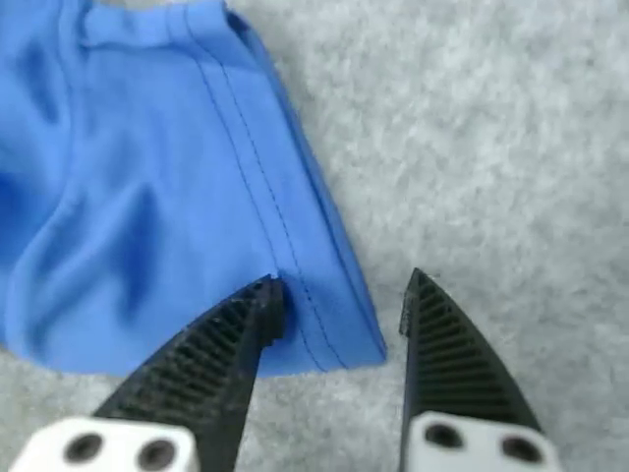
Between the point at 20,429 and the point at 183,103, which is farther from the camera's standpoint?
the point at 20,429

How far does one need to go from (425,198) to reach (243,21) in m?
0.06

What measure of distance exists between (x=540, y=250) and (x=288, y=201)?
0.214 ft

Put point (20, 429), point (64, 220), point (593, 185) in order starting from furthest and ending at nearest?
point (20, 429), point (64, 220), point (593, 185)

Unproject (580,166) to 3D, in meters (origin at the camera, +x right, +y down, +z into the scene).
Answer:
(0.065, -0.015, 0.107)

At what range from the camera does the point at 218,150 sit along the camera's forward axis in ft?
0.40

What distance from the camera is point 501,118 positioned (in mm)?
109

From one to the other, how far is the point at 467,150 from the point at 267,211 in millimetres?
54

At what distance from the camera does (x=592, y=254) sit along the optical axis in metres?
0.11

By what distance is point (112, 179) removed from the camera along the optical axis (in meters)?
0.13

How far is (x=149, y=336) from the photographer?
13.3 cm

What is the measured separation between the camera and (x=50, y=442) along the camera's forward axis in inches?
2.86

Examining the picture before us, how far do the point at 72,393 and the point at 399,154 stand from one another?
13.3 centimetres

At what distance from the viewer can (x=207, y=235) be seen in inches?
4.95

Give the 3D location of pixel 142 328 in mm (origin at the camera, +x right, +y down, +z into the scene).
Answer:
(-50, 29, 133)

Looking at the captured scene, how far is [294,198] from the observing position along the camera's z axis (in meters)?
0.12

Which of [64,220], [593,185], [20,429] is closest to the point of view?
[593,185]

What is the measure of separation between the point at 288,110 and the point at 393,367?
0.08 meters

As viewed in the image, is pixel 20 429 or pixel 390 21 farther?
pixel 20 429

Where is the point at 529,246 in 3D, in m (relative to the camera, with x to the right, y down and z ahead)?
(0.056, 0.004, 0.113)

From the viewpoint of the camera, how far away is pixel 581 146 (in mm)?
107

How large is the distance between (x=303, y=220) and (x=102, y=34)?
7.3 centimetres
